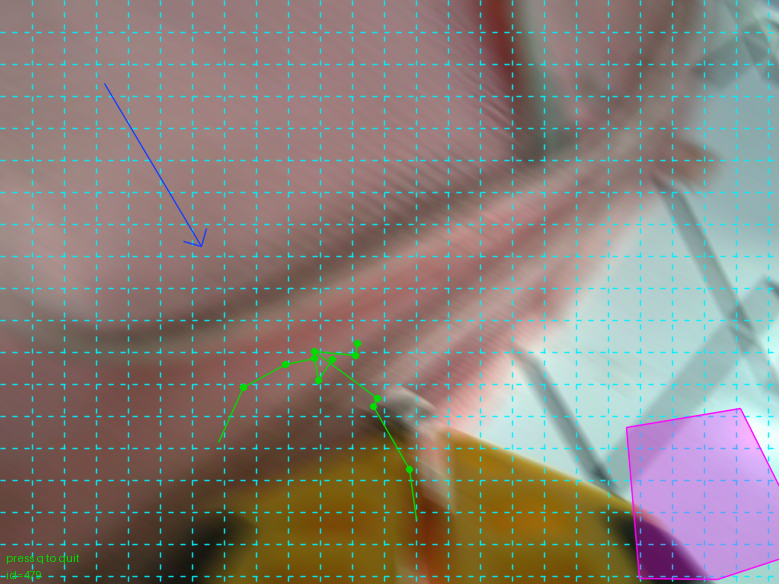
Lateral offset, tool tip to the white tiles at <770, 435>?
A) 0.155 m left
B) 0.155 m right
B
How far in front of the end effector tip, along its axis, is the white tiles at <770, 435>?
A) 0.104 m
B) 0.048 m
A
